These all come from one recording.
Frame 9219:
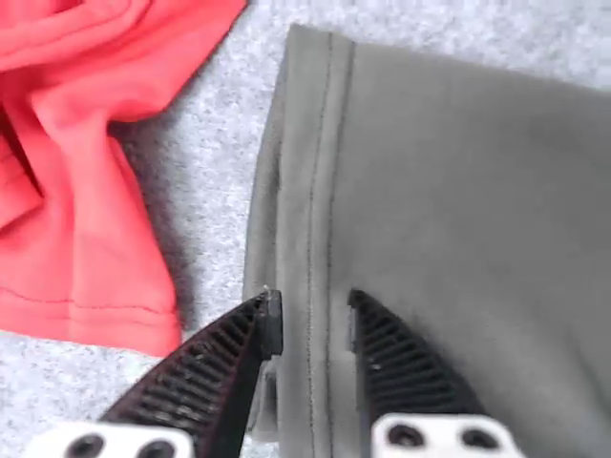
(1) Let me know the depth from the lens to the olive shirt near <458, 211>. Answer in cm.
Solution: 14.2 centimeters
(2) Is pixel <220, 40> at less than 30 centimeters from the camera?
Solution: yes
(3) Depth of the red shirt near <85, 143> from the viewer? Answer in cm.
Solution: 12.5 centimeters
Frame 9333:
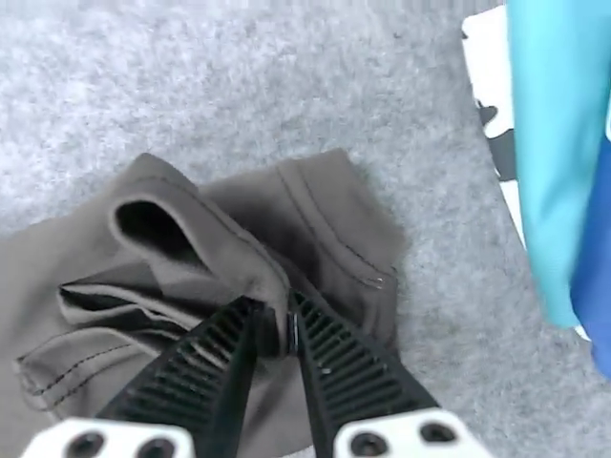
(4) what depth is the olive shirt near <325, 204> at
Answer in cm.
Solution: 17.5 centimeters
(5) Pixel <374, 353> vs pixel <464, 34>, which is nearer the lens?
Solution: pixel <374, 353>
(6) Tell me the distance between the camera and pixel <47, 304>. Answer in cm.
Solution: 16.6 centimeters
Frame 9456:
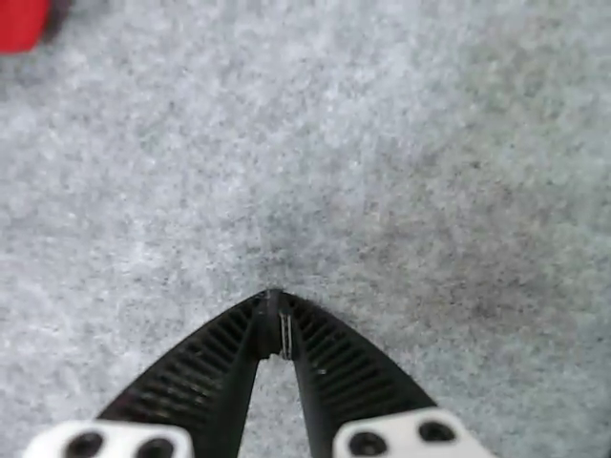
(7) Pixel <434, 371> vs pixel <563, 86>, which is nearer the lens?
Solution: pixel <563, 86>
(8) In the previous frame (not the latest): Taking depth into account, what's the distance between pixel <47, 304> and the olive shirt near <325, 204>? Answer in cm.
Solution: 11.3 centimeters
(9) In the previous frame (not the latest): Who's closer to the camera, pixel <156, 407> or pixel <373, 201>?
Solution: pixel <156, 407>
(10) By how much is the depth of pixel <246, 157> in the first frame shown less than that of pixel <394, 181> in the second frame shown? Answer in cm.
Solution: 4.3 centimeters
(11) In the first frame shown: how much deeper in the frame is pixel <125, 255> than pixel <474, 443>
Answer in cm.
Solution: 7.1 centimeters
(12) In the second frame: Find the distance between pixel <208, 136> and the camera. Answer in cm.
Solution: 18.1 centimeters
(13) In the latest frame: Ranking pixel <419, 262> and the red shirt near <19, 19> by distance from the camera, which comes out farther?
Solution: pixel <419, 262>
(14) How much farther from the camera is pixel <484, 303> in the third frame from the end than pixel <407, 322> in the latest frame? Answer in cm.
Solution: 2.6 centimeters
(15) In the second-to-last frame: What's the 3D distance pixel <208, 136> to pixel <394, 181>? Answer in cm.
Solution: 8.2 centimeters
